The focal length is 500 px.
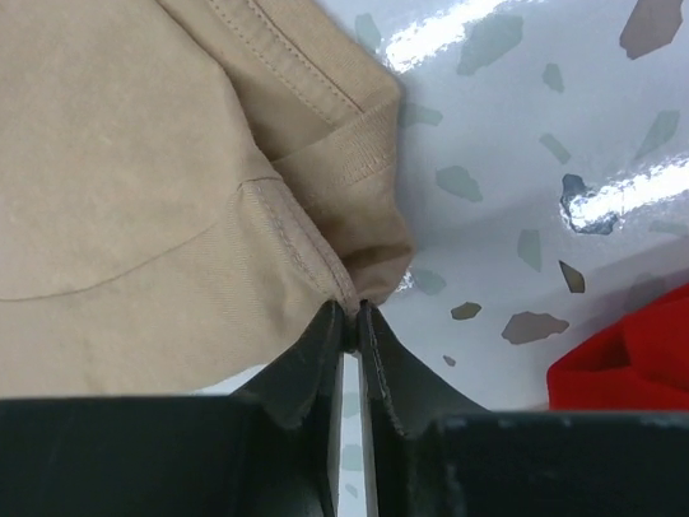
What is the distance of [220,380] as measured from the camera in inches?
8.15

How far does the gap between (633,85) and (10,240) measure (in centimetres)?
23.7

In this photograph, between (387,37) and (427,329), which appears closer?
(387,37)

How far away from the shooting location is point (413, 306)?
177 mm

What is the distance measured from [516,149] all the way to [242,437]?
0.131 meters

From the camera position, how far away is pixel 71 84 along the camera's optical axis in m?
0.179

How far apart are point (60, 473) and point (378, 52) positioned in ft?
0.467

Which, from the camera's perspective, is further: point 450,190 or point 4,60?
point 4,60

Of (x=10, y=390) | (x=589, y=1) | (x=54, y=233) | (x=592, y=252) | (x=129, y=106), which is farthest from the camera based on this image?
(x=10, y=390)

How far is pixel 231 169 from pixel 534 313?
0.111m

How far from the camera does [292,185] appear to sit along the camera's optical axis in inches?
6.49

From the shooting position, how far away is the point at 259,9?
151 mm

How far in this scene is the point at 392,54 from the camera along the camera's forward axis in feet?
0.486

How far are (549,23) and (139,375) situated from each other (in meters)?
0.202

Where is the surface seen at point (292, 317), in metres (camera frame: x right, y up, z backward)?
(-0.018, -0.021, -0.178)

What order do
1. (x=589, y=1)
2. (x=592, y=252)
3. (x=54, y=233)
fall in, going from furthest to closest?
(x=54, y=233)
(x=592, y=252)
(x=589, y=1)

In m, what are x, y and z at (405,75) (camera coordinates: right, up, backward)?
(0.018, 0.055, -0.149)

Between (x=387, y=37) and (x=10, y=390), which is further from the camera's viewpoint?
(x=10, y=390)

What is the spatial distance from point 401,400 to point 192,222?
128 millimetres

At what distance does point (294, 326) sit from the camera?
0.590 feet

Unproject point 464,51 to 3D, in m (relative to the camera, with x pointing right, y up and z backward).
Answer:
(0.034, 0.059, -0.142)

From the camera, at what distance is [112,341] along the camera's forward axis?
21.5 cm

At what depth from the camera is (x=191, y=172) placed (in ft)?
0.574
